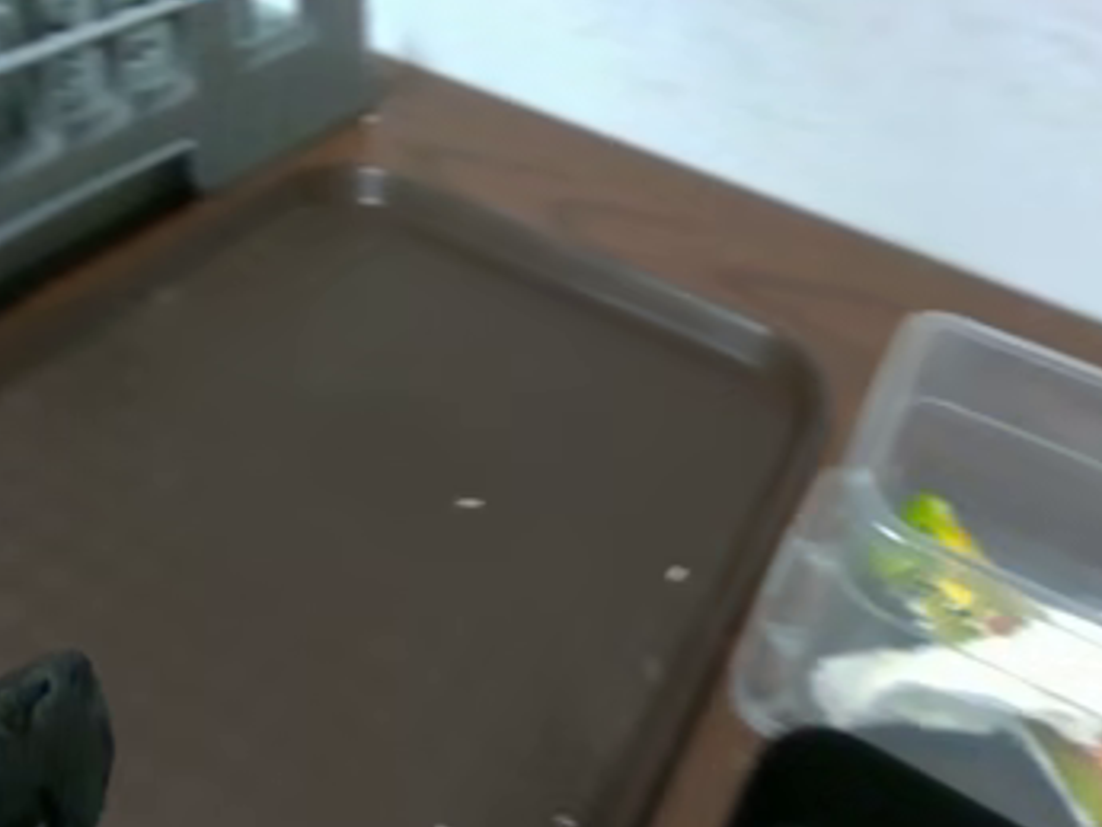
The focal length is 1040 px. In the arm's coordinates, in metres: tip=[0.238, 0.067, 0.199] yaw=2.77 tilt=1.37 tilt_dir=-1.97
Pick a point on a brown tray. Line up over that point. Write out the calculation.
Brown tray: pixel (375, 470)
Spot straight below the gripper: below the image
Error right in the image ≈ -0.063 m
Error up in the image ≈ 0.241 m
Image right, in the arm's axes = (cos(yaw), sin(yaw)) = (cos(2.77), sin(2.77)) = (-0.932, 0.363)
Image up, in the arm's axes = (-sin(yaw), cos(yaw)) = (-0.363, -0.932)
Move = error right × image right + error up × image up = -0.063 × (-0.932, 0.363) + 0.241 × (-0.363, -0.932) = (-0.029, -0.247) m
Goal = tip + move = (0.238, 0.067) + (-0.029, -0.247) = (0.209, -0.180) m
Distance to move = √((-0.029)² + (-0.247)²) = 0.249 m
Already lined up (within 0.02 m)? 0.249 ≥ 0.02, so no
